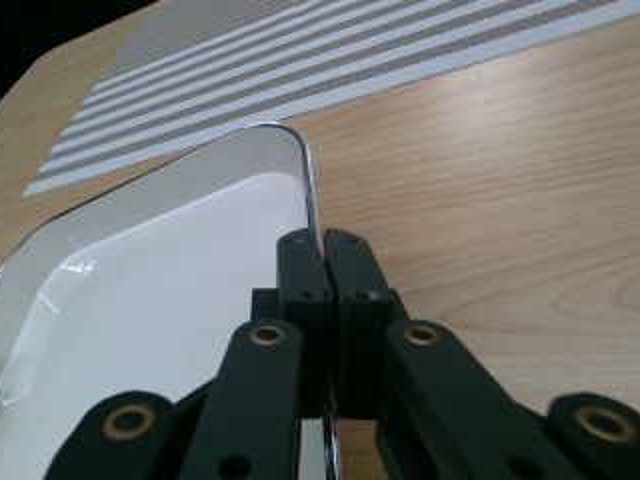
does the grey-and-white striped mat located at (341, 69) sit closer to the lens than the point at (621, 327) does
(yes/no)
no

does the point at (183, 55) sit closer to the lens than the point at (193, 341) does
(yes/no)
no

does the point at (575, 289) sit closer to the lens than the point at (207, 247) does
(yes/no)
yes

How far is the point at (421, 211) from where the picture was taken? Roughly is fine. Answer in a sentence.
The point at (421, 211) appears at a camera distance of 17 cm.

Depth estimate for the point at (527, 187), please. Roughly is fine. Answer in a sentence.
The camera sees the point at (527, 187) at a depth of 16 cm.

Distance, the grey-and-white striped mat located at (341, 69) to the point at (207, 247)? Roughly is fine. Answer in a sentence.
A string stretched from the grey-and-white striped mat located at (341, 69) to the point at (207, 247) would measure 14 cm.

